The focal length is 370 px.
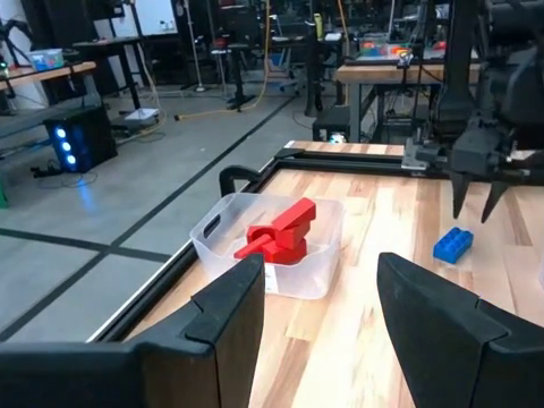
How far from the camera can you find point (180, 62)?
5.452 meters

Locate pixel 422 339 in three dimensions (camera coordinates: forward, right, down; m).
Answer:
(0.077, 0.032, 0.029)

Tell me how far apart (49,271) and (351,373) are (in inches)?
89.35

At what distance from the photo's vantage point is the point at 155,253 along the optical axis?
222.0 centimetres

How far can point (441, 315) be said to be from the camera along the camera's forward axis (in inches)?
2.71

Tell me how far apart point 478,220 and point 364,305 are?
291 mm

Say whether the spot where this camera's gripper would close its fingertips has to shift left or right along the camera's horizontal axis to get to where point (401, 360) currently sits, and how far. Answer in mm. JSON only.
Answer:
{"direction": "right", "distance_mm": 17}

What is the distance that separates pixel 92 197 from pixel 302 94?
10.864ft

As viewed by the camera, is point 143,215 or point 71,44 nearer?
point 143,215

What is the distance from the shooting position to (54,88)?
370.3cm

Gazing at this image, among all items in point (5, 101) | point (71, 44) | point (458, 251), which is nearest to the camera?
point (458, 251)

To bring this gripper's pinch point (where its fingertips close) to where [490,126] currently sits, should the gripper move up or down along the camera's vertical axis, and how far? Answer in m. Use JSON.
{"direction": "up", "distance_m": 0.119}

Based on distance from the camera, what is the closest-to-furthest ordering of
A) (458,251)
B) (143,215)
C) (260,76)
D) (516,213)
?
1. (458,251)
2. (516,213)
3. (143,215)
4. (260,76)

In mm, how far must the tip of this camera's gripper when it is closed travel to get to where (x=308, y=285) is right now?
378

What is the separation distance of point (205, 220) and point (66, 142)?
3.445 metres

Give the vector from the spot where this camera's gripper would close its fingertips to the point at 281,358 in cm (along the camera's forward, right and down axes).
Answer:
(30.2, -0.4, 15.4)

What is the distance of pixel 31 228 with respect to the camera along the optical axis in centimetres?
266.3

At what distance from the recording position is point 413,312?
0.080 metres

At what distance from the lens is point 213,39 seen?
457.5cm

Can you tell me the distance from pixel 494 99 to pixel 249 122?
4115 mm

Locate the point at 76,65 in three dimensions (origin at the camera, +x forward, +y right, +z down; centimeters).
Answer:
(356.1, -186.1, -132.3)

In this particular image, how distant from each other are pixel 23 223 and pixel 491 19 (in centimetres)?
311.9

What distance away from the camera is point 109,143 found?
379.0 cm

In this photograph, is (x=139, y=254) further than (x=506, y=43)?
Yes

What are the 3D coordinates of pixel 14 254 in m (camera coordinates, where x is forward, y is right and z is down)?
(2.373, -1.635, 0.321)

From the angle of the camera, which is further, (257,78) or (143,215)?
(257,78)

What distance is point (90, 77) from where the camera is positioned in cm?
375.1
